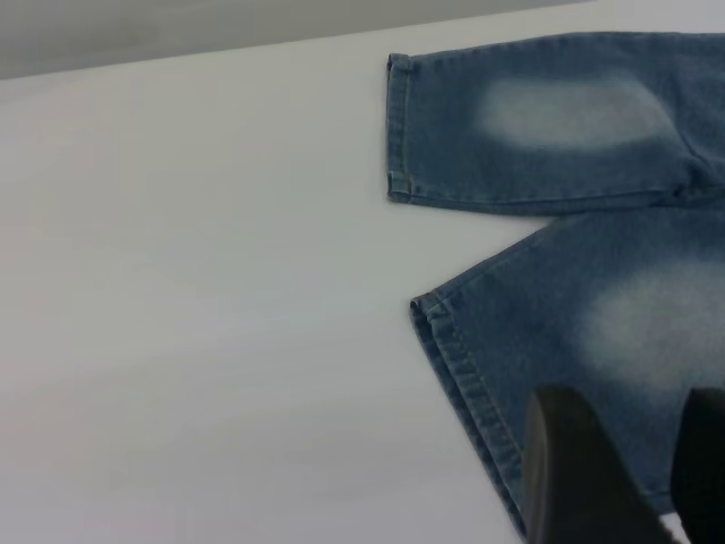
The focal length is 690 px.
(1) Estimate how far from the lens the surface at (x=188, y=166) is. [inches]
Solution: about 24.7 inches
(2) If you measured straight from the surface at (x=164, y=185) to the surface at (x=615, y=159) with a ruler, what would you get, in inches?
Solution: about 15.6 inches
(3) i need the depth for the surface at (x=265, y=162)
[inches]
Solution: about 24.7 inches
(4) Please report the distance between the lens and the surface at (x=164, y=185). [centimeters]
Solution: about 61.4 centimeters
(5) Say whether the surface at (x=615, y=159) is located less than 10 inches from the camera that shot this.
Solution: no
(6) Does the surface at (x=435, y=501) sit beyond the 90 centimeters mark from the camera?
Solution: no
